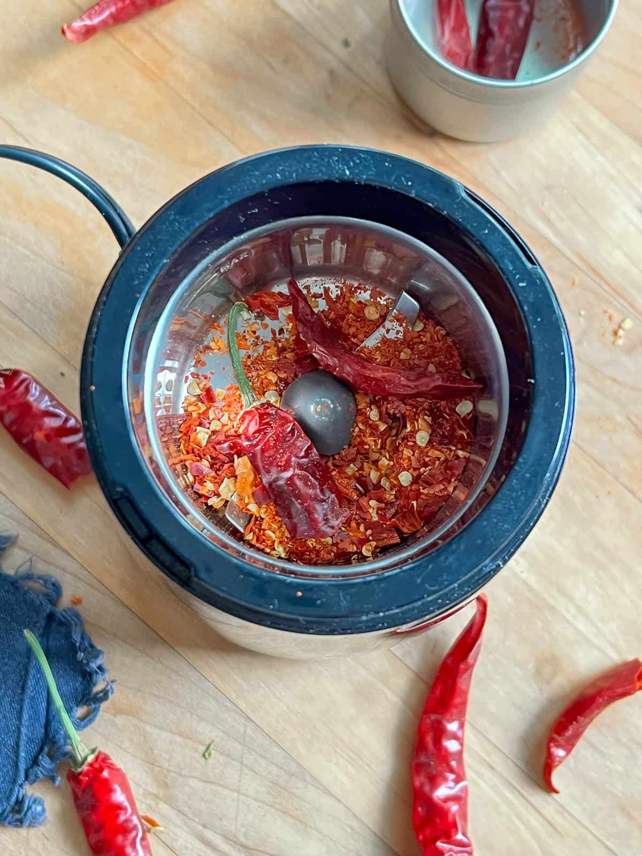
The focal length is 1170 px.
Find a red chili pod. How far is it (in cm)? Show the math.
Pixel: (283, 458)
Opposite edges: (230, 309), (326, 537)
Span in the image = sqrt((326 - 230)^2 + (537 - 309)^2) = 247 px
Actual span: about 5.2 cm
Distance from the camera = focal length * actual span / span in the image = 1170 * 5.2 / 247 = 24.6 cm
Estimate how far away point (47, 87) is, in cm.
28.1
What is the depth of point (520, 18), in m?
0.27
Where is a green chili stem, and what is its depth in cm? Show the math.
Pixel: (58, 702)
Opposite edges: (28, 630), (84, 762)
Span in the image = sqrt((84 - 28)^2 + (762 - 630)^2) = 143 px
Actual span: about 3.2 cm
Distance from the camera = focal length * actual span / span in the image = 1170 * 3.2 / 143 = 26.2 cm
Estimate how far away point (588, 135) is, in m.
0.28
